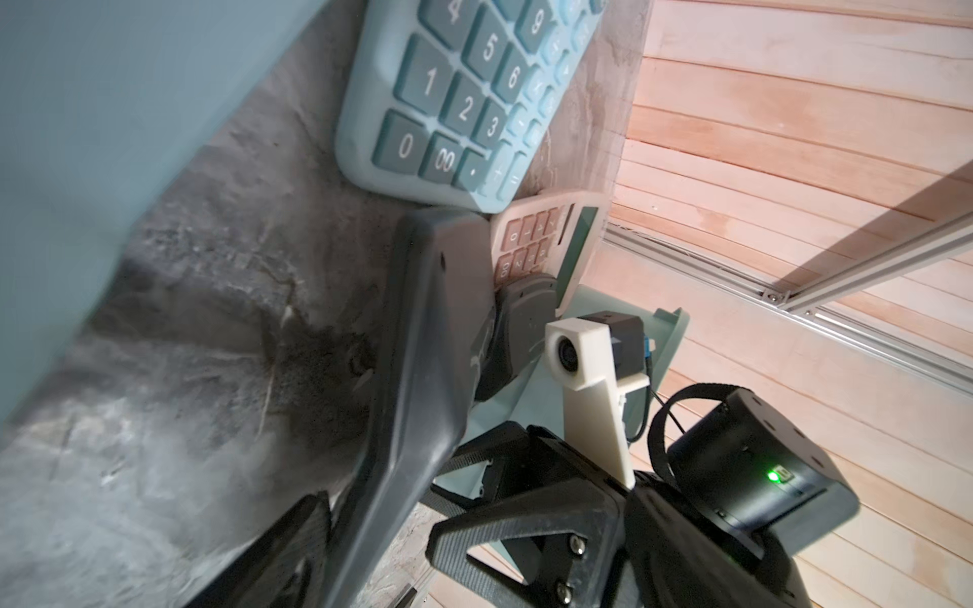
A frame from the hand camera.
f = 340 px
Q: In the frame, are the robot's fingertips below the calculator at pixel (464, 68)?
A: yes
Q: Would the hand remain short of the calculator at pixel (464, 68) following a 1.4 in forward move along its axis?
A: yes
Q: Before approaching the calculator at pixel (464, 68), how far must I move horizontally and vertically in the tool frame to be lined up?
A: 0.2 in to the left / 4.0 in up
